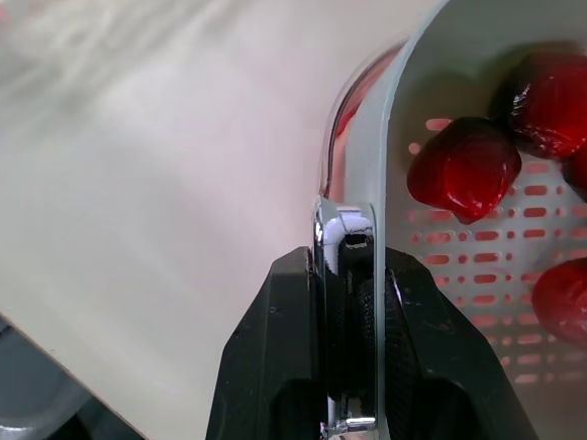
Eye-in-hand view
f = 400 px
[INFO] nearest pick (pixel (x=528, y=272), pixel (x=489, y=143)): Pixel (x=489, y=143).
[INFO] pixel (x=193, y=84) range from camera: 7.3 in.
[INFO] depth excess of pixel (x=575, y=371) over pixel (x=502, y=184): 1.0 in.
[INFO] pixel (x=261, y=33) depth: 7.3 in.
